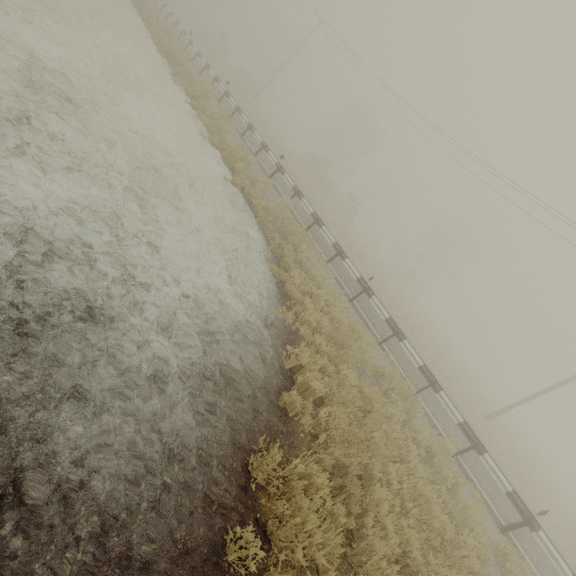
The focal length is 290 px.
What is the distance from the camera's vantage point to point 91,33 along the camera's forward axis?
33.3 feet

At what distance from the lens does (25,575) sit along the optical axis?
178 cm

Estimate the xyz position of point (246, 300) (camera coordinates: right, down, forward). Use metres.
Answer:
(-0.88, 0.26, 6.07)

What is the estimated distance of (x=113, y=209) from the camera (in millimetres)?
4816

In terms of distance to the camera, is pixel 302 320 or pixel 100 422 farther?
pixel 302 320

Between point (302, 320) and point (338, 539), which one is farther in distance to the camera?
point (302, 320)

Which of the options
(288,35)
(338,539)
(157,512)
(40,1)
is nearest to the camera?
(157,512)

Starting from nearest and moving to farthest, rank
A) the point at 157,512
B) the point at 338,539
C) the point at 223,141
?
1. the point at 157,512
2. the point at 338,539
3. the point at 223,141

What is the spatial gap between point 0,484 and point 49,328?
4.39 feet

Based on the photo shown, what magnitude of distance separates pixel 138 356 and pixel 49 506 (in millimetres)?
1511

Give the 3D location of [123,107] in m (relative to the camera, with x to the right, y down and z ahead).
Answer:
(-4.64, -5.10, 8.13)

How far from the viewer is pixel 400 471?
5.47 m

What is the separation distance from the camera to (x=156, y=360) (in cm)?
350

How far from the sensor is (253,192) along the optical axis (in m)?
10.3

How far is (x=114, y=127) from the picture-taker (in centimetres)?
689

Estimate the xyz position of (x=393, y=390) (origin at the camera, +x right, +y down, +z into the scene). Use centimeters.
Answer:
(298, 288, 811)

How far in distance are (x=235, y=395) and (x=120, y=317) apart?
1827 millimetres

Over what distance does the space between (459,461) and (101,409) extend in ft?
34.2

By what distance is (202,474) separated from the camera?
299 cm

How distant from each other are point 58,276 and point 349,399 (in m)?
4.79

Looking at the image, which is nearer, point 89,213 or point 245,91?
point 89,213

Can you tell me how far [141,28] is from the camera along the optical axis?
17.1m

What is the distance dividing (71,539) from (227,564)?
4.46ft
